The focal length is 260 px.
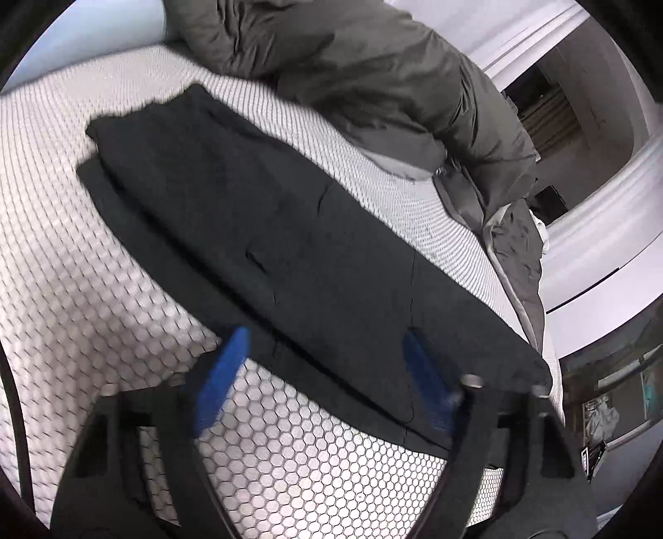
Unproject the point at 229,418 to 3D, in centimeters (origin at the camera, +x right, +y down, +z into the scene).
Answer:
(-5.9, 9.4, 12.8)

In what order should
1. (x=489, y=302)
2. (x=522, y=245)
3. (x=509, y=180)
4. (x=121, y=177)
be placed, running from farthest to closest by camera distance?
(x=522, y=245)
(x=509, y=180)
(x=489, y=302)
(x=121, y=177)

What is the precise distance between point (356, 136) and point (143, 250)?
0.429 meters

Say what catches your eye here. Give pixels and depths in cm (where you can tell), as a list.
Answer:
- white bed (104,249)
- grey duvet (394,83): 39.1 cm
- pants (290,232)

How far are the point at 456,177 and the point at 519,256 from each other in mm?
411

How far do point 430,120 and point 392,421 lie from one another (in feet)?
2.045

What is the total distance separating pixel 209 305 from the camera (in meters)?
0.157

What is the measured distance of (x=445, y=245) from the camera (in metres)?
0.470

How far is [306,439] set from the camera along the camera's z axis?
148 mm

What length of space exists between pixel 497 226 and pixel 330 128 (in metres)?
0.604

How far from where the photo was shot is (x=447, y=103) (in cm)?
50.0

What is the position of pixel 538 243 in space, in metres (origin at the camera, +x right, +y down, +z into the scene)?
(1.013, -0.097, 0.908)

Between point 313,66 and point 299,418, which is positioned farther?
point 313,66

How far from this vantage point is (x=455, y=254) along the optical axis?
0.481 m

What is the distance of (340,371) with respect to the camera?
186mm

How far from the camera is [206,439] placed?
0.113m

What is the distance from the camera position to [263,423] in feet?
0.454

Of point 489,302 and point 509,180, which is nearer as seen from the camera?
point 489,302
